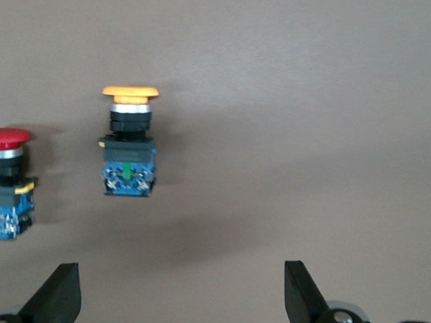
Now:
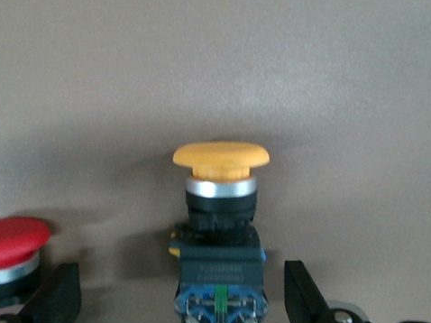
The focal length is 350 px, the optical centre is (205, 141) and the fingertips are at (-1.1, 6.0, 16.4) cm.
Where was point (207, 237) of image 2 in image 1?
[120, 136]
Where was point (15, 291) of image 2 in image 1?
[11, 165]
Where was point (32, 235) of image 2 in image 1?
[20, 134]
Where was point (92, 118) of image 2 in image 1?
[57, 67]
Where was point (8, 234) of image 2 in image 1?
[6, 133]
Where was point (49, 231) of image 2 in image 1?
[29, 136]
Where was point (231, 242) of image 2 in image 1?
[134, 139]
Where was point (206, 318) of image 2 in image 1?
[118, 182]
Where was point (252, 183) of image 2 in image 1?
[149, 107]
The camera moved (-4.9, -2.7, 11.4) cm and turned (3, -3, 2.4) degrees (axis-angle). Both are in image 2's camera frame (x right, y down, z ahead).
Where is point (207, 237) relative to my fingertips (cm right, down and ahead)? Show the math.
In image 1: (120, 136)
Lens distortion: small
Corrected for the turn = (120, 136) rotated by (-3, 3, -2.4) degrees = (139, 157)
Shift in y = 157 - 237 = -80 px
Pixels from centre = 157 - 141 = 16 px
Depth = (focal length · move down - pixels from centre · move ahead) / shift = (350 · (-2.7) - 16 · 11.4) / (-80) = (-945 - 182.4) / (-80) = -1127.4 / (-80) = 14.1 cm
Right of the camera = (x - centre x) · depth / focal length = (207 - 205) · 14.1 / 350 = 0.1 cm
Down from the camera = (y - centre y) · depth / focal length = (237 - 141) · 14.1 / 350 = 3.9 cm
Offset = (right, down, depth) - fingertips = (0.1, 3.9, 14.1) - (-1.1, 6.0, 16.4) = (1.2, -2.1, -2.3) cm
Would closing now pinch that exact spot? no
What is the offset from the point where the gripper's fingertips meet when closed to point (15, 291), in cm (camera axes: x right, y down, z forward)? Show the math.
In image 1: (11, 165)
Lens distortion: small
Corrected for the turn = (11, 165) rotated by (-3, 3, -2.4) degrees = (35, 190)
Shift in y = 190 - 291 = -101 px
Pixels from centre = 190 - 141 = 49 px
Depth = (focal length · move down - pixels from centre · move ahead) / shift = (350 · (-2.7) - 49 · 11.4) / (-101) = (-945 - 558.6) / (-101) = -1503.6 / (-101) = 14.9 cm
Right of the camera ≈ -8.2 cm
Down from the camera ≈ 6.5 cm
Offset = (right, down, depth) - fingertips = (-8.2, 6.5, 14.9) - (-1.1, 6.0, 16.4) = (-7.1, 0.5, -1.5) cm
Would closing now pinch that exact spot? no
